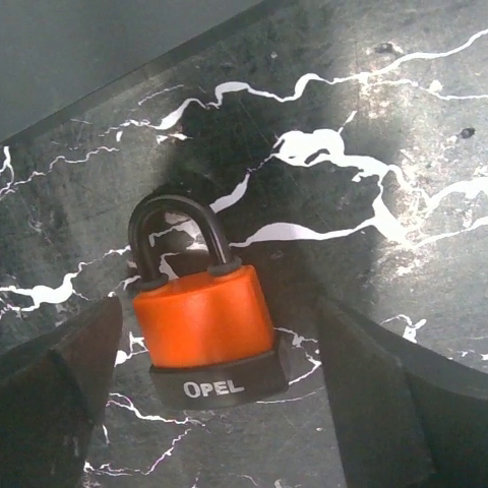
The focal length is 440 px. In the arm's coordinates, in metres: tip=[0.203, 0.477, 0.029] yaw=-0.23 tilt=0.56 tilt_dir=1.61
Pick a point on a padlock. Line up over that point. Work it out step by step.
Padlock: pixel (204, 320)
Spot straight below the gripper: (218, 304)
Offset right in the image ≈ -0.002 m
Offset up in the image ≈ 0.001 m
Image right, in the arm's axes = (cos(yaw), sin(yaw)) = (cos(-0.23), sin(-0.23)) = (0.974, -0.228)
Image up, in the arm's axes = (-sin(yaw), cos(yaw)) = (0.228, 0.974)
Move = offset right · image right + offset up · image up = -0.002 · (0.974, -0.228) + 0.001 · (0.228, 0.974) = (-0.002, 0.001) m
Goal = tip + move = (0.203, 0.477) + (-0.002, 0.001) = (0.201, 0.478) m
Distance to move = √((-0.002)² + 0.001²) = 0.002 m
Lined up before the move (within 0.02 m)? 0.002 < 0.02, so yes
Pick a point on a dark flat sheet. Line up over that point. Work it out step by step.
Dark flat sheet: pixel (67, 52)
Spot straight below the gripper: (218, 304)
Offset right in the image ≈ -0.035 m
Offset up in the image ≈ 0.078 m
Image right, in the arm's axes = (cos(yaw), sin(yaw)) = (cos(-0.23), sin(-0.23)) = (0.974, -0.228)
Image up, in the arm's axes = (-sin(yaw), cos(yaw)) = (0.228, 0.974)
Move = offset right · image right + offset up · image up = -0.035 · (0.974, -0.228) + 0.078 · (0.228, 0.974) = (-0.016, 0.084) m
Goal = tip + move = (0.203, 0.477) + (-0.016, 0.084) = (0.187, 0.561) m
Distance to move = √((-0.016)² + 0.084²) = 0.086 m
Lined up before the move (within 0.02 m)? 0.086 ≥ 0.02, so no
